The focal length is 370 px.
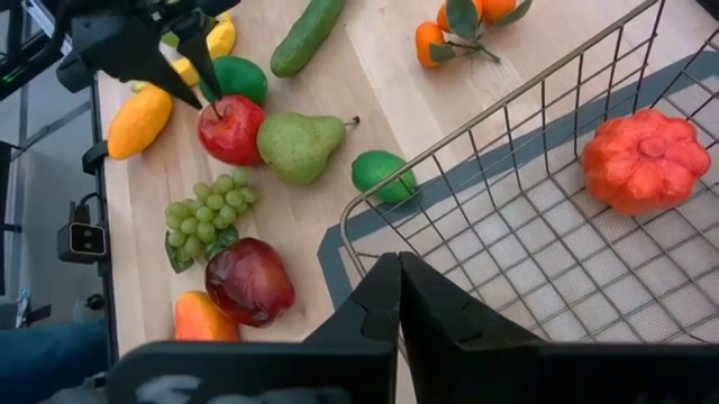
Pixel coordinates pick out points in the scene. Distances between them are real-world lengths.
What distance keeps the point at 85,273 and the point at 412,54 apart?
6.255 ft

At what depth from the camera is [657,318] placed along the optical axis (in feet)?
0.907

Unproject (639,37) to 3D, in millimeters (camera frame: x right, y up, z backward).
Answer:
(262, 157, -336)

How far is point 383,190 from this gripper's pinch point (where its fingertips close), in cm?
23.5

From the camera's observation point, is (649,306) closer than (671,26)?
Yes

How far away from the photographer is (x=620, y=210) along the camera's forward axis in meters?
0.280

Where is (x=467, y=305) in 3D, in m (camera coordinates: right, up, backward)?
(0.021, -0.020, -0.070)

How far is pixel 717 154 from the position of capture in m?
0.292

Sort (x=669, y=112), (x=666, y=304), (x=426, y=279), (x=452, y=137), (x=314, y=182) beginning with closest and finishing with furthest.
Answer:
(x=426, y=279)
(x=452, y=137)
(x=666, y=304)
(x=669, y=112)
(x=314, y=182)

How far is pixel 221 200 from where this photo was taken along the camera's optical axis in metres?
0.402

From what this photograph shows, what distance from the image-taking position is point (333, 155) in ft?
1.370

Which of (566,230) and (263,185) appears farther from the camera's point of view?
(263,185)

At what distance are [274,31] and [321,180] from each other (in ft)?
0.801

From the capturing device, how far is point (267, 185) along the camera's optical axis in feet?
1.435

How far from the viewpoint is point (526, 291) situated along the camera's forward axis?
0.313 m

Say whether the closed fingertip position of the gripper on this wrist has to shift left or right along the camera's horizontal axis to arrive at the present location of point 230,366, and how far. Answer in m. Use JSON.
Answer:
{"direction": "left", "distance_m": 0.023}

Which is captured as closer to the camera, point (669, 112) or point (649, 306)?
point (649, 306)

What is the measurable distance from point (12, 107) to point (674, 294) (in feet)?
10.862

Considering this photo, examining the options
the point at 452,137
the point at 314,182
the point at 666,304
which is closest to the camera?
the point at 452,137

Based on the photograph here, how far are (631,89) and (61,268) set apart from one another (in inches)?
88.94

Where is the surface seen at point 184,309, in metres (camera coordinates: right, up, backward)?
(-0.178, -0.106, -0.365)

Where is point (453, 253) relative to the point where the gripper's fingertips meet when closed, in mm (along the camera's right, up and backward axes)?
(77, -27, -231)

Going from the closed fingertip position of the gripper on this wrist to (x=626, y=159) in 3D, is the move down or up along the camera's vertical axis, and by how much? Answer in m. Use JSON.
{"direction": "up", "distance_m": 0.051}

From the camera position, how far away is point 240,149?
1.315 ft

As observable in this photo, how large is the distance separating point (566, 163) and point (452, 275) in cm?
14.7

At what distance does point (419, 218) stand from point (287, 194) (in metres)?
0.159

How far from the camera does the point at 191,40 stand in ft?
1.061
